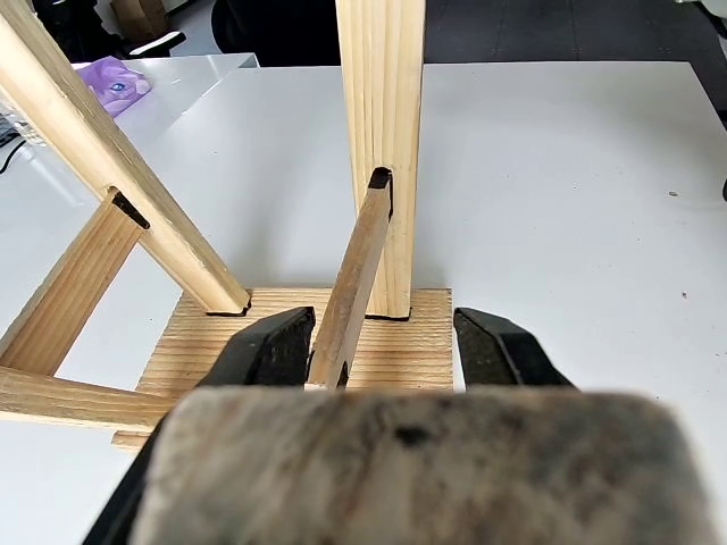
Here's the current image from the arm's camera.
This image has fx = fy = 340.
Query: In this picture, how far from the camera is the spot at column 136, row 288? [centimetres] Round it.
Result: 33
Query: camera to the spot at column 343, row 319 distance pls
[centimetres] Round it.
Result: 12
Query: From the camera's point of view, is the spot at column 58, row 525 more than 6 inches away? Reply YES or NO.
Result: YES
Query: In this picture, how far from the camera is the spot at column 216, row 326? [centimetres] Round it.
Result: 25
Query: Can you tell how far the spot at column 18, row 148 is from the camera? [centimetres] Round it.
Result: 53
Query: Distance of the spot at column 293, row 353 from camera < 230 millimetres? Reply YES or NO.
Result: YES
